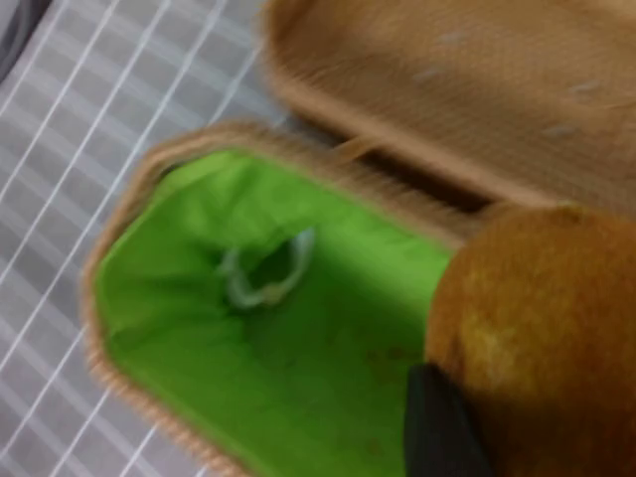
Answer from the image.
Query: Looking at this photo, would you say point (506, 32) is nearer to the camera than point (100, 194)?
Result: Yes
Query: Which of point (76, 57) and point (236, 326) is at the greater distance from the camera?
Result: Point (76, 57)
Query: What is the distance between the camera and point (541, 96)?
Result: About 37 cm
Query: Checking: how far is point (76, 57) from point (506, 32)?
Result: About 35 cm
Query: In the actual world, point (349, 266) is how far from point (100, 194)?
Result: About 23 cm
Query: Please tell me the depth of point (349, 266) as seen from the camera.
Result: About 38 cm
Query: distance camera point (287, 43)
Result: About 42 cm
